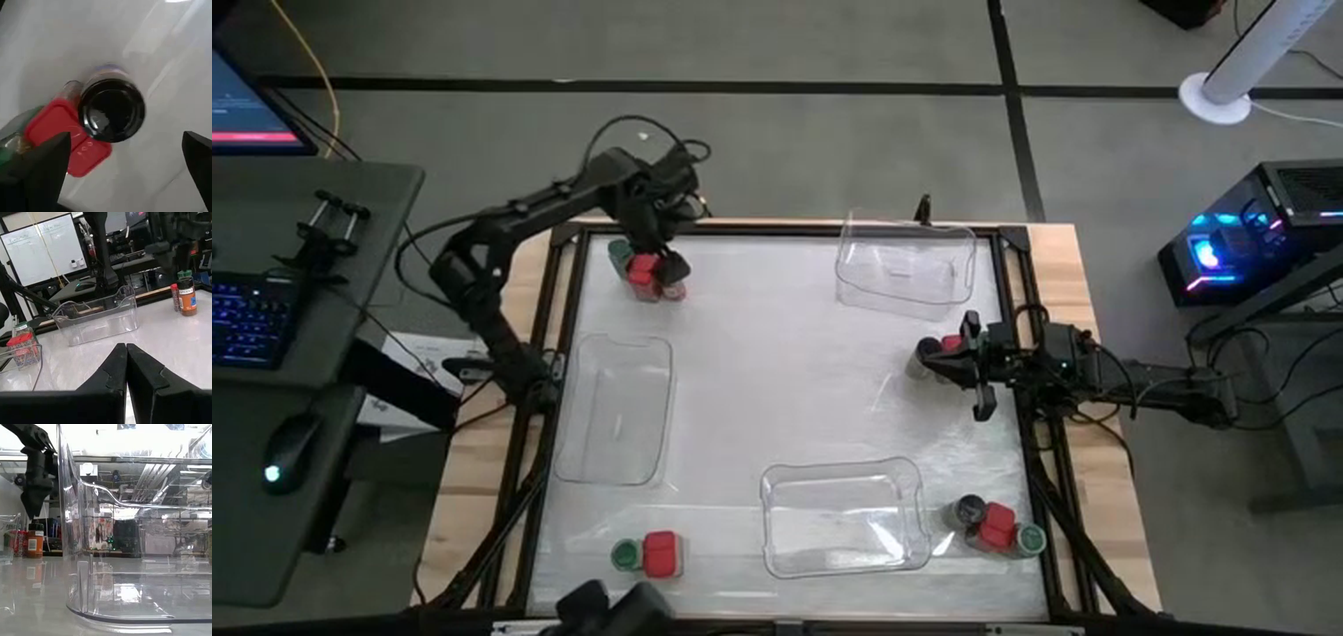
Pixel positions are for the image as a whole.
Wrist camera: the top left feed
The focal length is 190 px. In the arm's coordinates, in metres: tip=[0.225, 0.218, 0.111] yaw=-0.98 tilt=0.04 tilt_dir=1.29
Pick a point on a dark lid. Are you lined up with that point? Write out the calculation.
Dark lid: at (113, 112)
Where the gripper would land: (126, 121)
Offset right in the picture ≈ -0.010 m
Offset up in the picture ≈ 0.007 m
Picture right, in the arm's axes = (cos(yaw), sin(yaw)) = (cos(-0.98), sin(-0.98)) = (0.557, -0.830)
Picture up, in the arm's axes = (-sin(yaw), cos(yaw)) = (0.830, 0.557)
Move = offset right · picture right + offset up · picture up = -0.010 · (0.557, -0.830) + 0.007 · (0.830, 0.557) = (0.000, 0.012) m
Target = tip + move = (0.225, 0.218) + (0.000, 0.012) = (0.225, 0.230) m
Length of the move = √(0.000² + 0.012²) = 0.012 m
Lined up (within 0.02 m)? 0.012 < 0.02, so yes
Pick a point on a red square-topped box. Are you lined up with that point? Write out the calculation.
Red square-topped box: at (52, 122)
Where the gripper would land: (126, 121)
Offset right in the picture ≈ -0.056 m
Offset up in the picture ≈ -0.003 m
Picture right, in the arm's axes = (cos(yaw), sin(yaw)) = (cos(-0.98), sin(-0.98)) = (0.557, -0.830)
Picture up, in the arm's axes = (-sin(yaw), cos(yaw)) = (0.830, 0.557)
Move = offset right · picture right + offset up · picture up = -0.056 · (0.557, -0.830) + (-0.003) · (0.830, 0.557) = (-0.034, 0.045) m
Target = tip + move = (0.225, 0.218) + (-0.034, 0.045) = (0.191, 0.263) m
Length of the move = √((-0.034)² + 0.045²) = 0.056 m
Lined up (within 0.02 m)? 0.056 ≥ 0.02, so no
